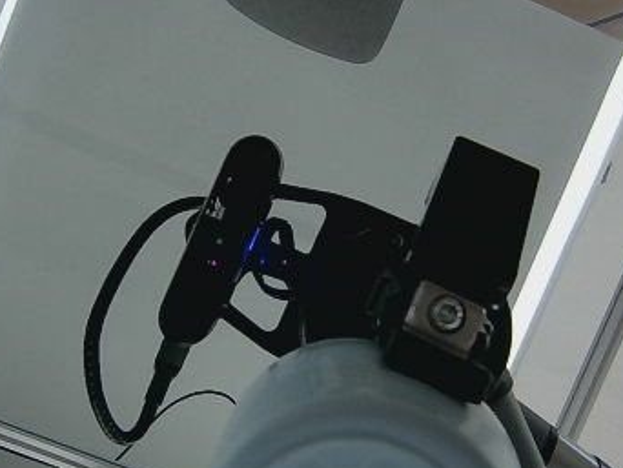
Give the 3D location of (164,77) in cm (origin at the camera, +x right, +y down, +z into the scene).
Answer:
(-40.3, -43.1, 228.9)

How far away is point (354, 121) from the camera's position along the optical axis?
2.35m

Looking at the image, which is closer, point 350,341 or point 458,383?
point 458,383

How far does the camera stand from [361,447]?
15.8 centimetres

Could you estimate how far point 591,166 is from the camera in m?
2.43

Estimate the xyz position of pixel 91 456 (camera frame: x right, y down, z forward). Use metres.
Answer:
(-0.325, 0.329, 1.231)

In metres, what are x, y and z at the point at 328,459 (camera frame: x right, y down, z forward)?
(0.003, 0.042, 0.158)

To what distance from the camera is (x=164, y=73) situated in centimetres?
228.8

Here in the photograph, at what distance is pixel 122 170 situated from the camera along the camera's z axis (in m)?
2.31

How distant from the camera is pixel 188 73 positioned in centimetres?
229.3

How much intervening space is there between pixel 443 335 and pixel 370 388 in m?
0.04

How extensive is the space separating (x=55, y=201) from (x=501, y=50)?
4.279ft

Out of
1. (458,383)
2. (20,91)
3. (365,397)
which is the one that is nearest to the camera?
(365,397)

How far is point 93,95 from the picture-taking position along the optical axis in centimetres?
228.0

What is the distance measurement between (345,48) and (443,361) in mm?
1960

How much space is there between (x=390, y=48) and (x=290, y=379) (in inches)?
87.23

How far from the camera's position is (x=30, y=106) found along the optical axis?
2.27 meters

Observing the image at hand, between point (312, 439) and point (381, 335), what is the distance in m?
0.06

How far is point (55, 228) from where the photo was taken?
2314mm

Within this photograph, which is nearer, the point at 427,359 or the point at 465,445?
the point at 465,445

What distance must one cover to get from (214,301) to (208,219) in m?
0.03

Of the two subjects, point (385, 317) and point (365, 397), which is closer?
point (365, 397)

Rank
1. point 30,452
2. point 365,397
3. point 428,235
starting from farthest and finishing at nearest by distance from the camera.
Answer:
point 30,452 > point 428,235 > point 365,397
